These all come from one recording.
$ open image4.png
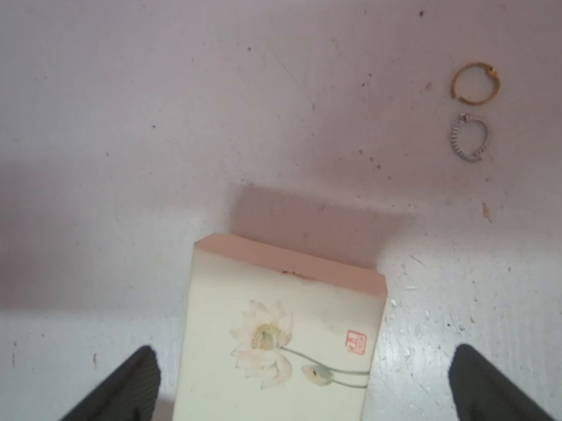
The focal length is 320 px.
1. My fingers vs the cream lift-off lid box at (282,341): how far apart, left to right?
About 1.1 cm to the left, I think.
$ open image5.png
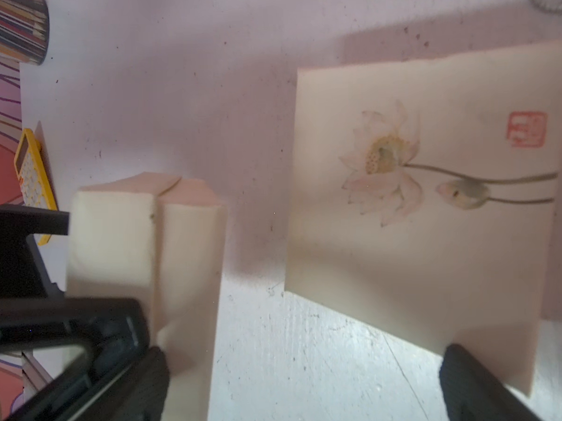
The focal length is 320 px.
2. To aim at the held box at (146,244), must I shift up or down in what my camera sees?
Up, as the camera sees it.
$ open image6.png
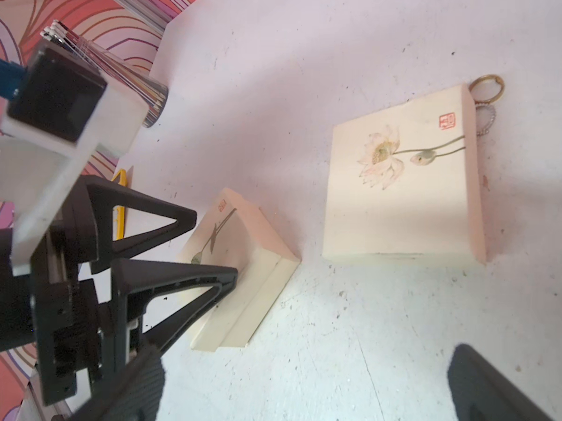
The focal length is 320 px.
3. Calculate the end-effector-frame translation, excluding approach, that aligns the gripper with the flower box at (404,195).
Move 5.5 cm to the right and 0.2 cm up to align with the flower box at (404,195).
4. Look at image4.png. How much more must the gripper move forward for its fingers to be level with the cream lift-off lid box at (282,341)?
3.5 cm ahead.
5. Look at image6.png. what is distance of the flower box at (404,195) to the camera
18.0 cm, roughly.
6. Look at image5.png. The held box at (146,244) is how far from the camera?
I'd say 9.7 cm.
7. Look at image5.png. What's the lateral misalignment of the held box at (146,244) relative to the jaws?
Approximately 5.0 cm to the left.
